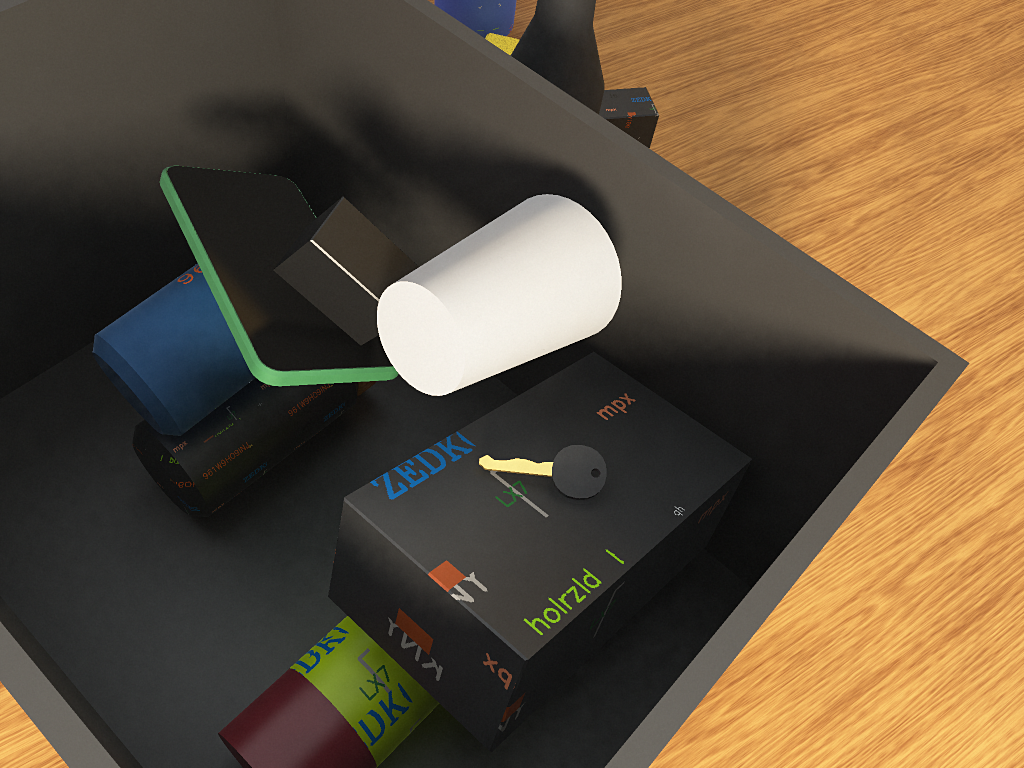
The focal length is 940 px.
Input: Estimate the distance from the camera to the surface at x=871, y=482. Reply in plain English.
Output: Relative to the camera, the surface at x=871, y=482 sits at a depth of 314 millimetres.
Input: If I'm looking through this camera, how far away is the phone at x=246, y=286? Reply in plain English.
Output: The picture puts the phone at x=246, y=286 at a depth of 402 millimetres.
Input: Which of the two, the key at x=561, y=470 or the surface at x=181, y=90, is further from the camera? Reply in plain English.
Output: Of the two, the key at x=561, y=470 and the surface at x=181, y=90, the farther is the surface at x=181, y=90.
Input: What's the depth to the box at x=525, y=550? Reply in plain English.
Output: Along the camera's viewing axis, the box at x=525, y=550 is 368 millimetres out.
